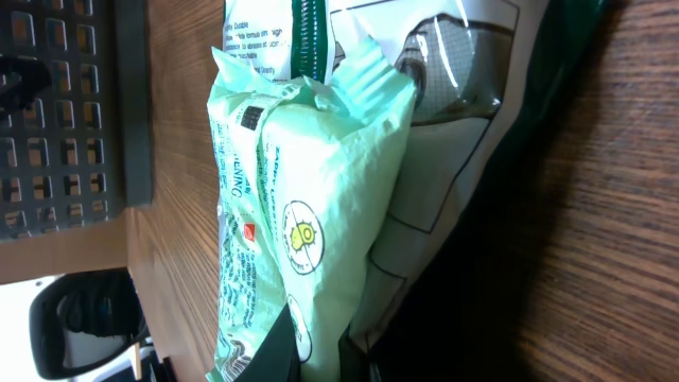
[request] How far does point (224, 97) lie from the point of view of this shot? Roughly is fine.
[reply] 4 inches.
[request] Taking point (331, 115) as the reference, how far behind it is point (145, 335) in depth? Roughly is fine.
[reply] 51 inches.
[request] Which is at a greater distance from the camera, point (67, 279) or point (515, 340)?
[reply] Point (67, 279).
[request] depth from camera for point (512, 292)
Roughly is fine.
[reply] 3 inches.
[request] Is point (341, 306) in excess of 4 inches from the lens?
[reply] No.
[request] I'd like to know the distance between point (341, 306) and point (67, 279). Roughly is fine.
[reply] 56 inches.
